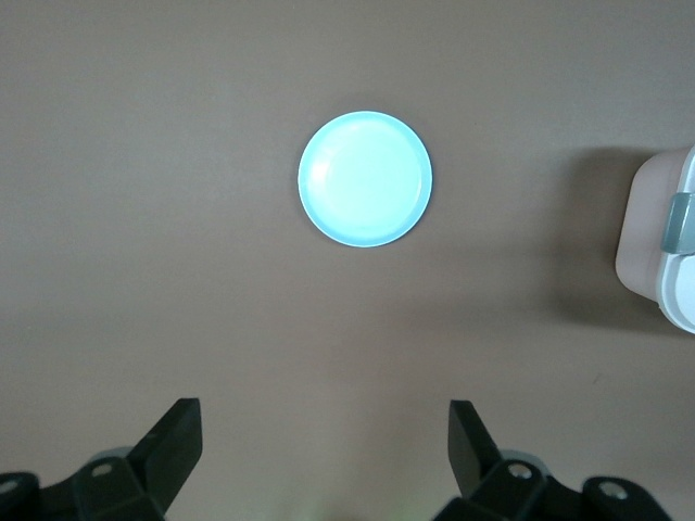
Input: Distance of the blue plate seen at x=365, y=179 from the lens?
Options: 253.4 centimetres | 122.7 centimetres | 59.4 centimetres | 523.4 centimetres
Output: 59.4 centimetres
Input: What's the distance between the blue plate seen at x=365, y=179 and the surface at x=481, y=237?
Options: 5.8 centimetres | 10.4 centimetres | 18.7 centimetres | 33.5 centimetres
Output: 18.7 centimetres
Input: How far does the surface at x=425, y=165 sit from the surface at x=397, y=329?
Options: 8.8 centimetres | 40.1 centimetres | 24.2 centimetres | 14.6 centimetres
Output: 24.2 centimetres
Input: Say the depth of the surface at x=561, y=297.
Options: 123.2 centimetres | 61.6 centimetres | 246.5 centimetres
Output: 61.6 centimetres
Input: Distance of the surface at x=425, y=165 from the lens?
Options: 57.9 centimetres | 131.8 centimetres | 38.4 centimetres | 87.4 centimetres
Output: 57.9 centimetres
